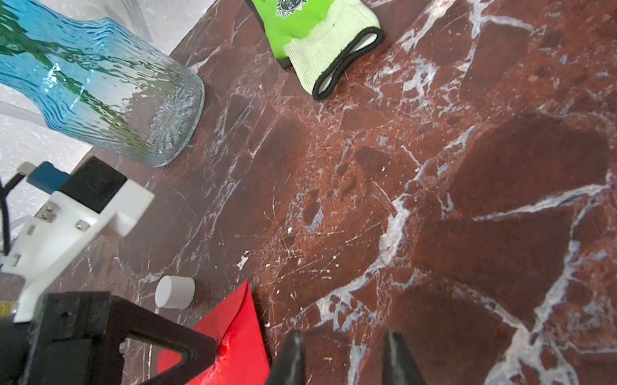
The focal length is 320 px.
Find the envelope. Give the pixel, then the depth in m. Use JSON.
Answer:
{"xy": [216, 378], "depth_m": 0.248}

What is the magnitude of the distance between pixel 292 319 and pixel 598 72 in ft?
0.724

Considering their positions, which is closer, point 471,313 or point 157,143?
point 471,313

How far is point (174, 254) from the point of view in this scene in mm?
340

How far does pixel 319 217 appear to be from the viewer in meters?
0.234

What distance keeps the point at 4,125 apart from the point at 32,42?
39.6cm

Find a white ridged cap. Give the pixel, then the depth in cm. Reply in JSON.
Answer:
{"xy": [175, 291], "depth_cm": 28.8}

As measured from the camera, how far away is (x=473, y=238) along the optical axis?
0.162 m

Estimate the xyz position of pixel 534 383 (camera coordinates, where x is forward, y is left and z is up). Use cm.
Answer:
(13.3, -9.6, -7.5)

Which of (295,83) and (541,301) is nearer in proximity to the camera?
(541,301)

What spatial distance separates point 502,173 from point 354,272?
0.102 metres

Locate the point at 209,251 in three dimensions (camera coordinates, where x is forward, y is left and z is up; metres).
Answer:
(0.304, 0.086, -0.048)

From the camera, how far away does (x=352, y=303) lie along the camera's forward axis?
0.649 feet

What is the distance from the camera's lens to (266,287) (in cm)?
24.6

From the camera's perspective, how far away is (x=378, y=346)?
0.592ft

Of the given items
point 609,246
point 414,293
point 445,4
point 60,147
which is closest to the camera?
point 609,246

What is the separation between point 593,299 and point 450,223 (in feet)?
0.218

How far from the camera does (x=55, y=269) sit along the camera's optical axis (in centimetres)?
20.0

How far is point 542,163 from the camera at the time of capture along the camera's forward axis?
0.149 metres
